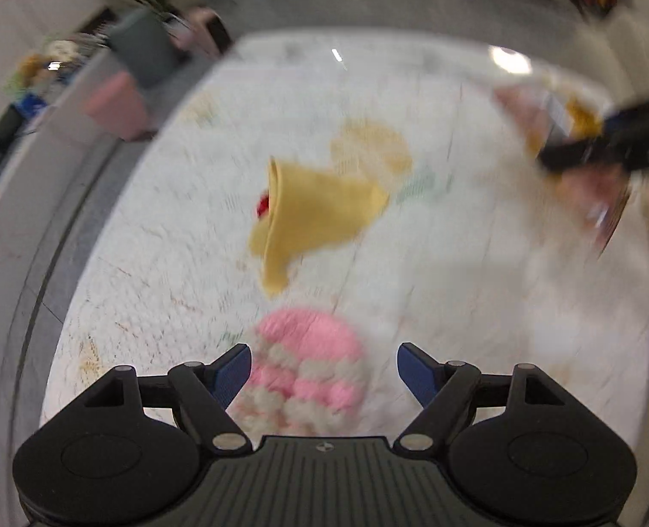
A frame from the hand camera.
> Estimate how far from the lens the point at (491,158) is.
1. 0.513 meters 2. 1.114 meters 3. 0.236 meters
3
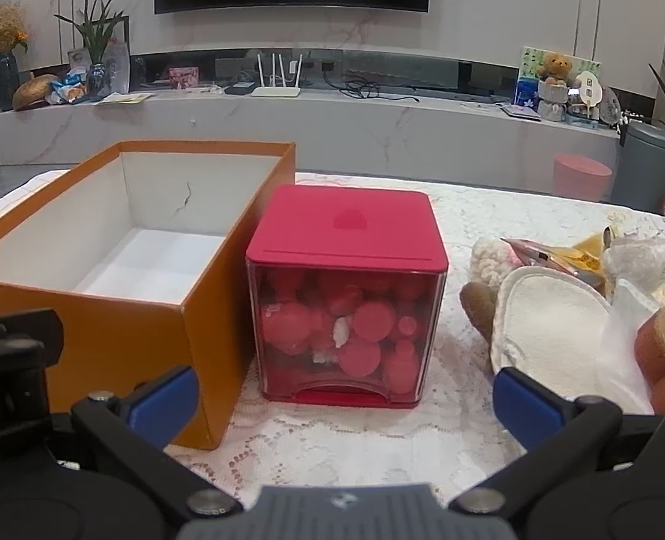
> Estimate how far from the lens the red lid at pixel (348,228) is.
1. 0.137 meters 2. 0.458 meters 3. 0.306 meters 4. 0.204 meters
3
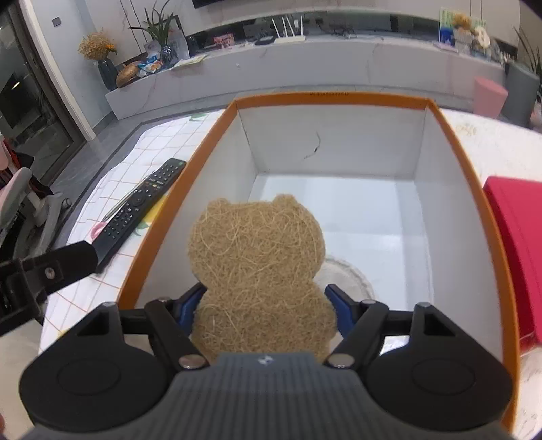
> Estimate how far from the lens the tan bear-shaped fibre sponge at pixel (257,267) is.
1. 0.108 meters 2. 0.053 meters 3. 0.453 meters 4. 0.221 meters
1
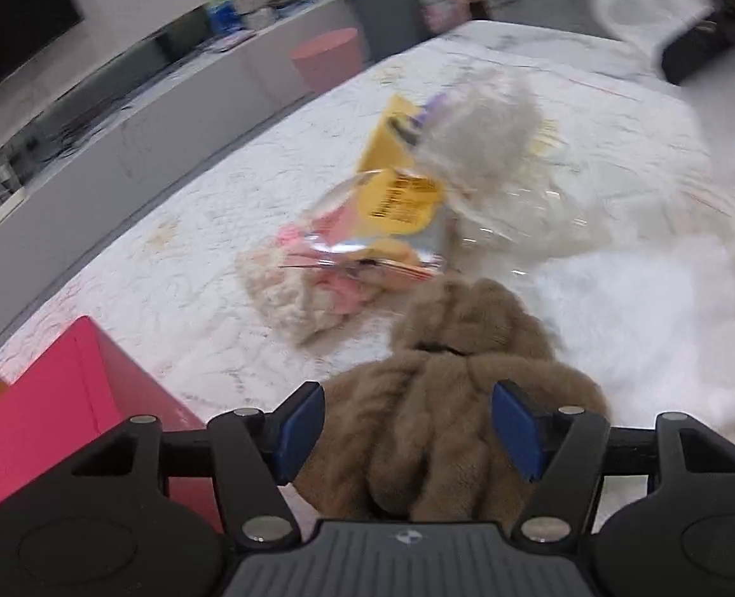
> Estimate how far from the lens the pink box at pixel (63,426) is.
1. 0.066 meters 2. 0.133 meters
2
